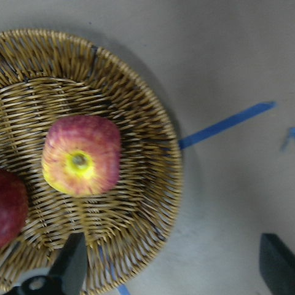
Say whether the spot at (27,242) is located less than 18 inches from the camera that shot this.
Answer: yes
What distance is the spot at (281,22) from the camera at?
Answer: 9.4 inches
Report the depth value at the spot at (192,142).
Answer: 10.2 inches
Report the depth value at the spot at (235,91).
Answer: 9.9 inches
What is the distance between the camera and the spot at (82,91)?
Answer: 9.6 inches
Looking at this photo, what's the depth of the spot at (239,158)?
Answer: 10.3 inches
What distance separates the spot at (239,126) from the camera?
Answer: 10.1 inches
